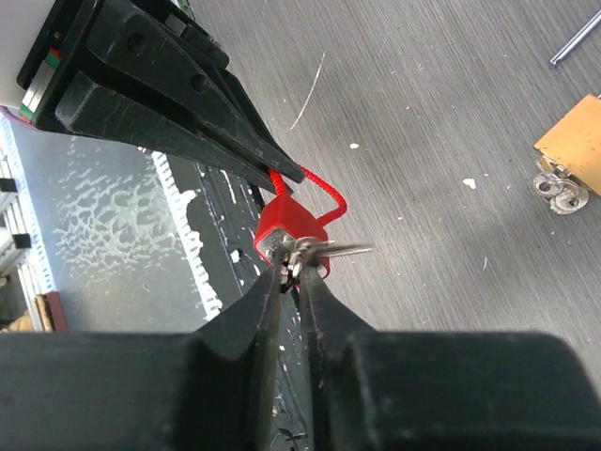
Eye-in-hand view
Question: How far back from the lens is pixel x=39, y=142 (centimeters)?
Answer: 64 cm or so.

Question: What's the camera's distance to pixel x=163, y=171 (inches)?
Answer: The camera is 19 in from pixel x=163, y=171.

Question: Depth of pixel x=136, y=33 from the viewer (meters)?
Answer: Pixel x=136, y=33 sits about 0.13 m away.

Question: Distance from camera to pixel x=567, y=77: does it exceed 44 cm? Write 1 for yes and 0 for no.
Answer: 0

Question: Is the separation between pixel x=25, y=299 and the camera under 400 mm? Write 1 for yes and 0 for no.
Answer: 0

